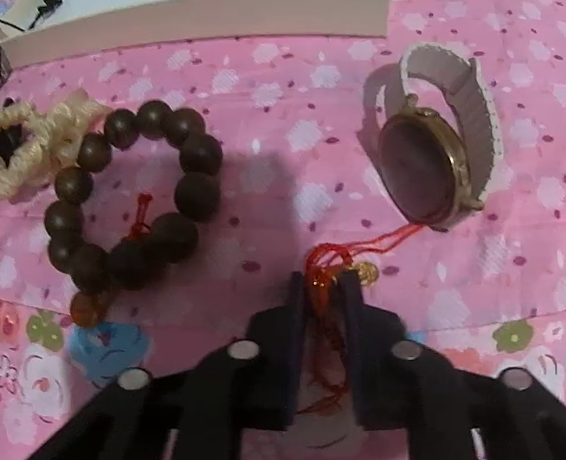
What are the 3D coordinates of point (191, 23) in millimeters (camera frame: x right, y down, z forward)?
(-59, -122, 190)

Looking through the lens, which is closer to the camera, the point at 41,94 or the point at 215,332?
the point at 215,332

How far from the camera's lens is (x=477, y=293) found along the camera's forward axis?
0.125m

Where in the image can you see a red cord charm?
(338, 265)

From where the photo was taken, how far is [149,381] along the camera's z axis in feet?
0.239

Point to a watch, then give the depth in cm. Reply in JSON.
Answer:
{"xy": [428, 158], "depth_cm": 11.9}

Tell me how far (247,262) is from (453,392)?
9.9 centimetres

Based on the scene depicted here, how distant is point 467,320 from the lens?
12.2cm

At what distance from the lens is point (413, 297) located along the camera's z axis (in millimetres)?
130

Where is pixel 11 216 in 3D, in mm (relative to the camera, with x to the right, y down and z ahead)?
(-165, -2, 174)

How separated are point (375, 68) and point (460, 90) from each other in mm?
48

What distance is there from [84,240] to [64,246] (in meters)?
0.011

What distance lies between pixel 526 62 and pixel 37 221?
0.292 m

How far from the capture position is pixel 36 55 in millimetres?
221

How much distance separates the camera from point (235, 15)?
181mm

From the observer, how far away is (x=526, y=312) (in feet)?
0.384

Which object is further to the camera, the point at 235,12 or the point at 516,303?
the point at 235,12

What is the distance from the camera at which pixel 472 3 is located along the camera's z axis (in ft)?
0.585

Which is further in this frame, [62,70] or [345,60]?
[62,70]
